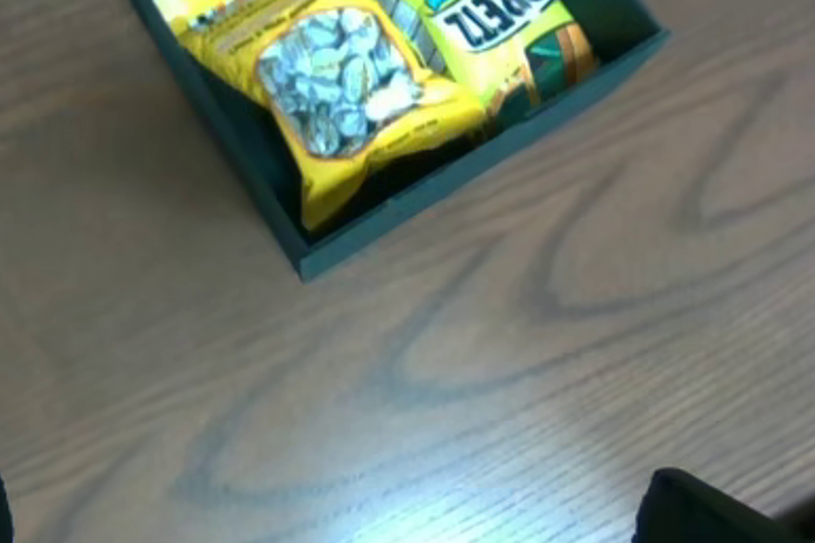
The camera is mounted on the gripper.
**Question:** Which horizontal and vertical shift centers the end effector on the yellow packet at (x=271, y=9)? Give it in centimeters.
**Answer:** Left: 2.4 centimetres; up: 3.3 centimetres

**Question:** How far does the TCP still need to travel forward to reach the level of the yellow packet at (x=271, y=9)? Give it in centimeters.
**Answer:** Roughly 31.0 centimetres

